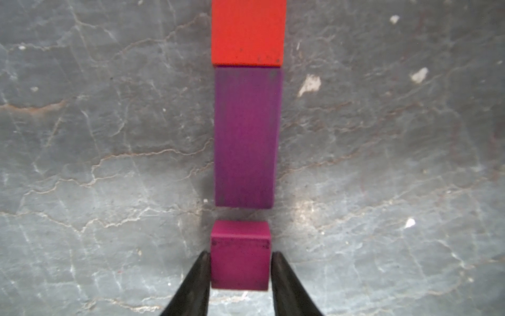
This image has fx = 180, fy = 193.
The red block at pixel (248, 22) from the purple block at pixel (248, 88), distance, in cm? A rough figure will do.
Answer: 2 centimeters
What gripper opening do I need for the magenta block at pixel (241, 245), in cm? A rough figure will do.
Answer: 3 centimeters
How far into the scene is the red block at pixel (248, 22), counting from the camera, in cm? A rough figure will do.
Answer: 7 centimeters
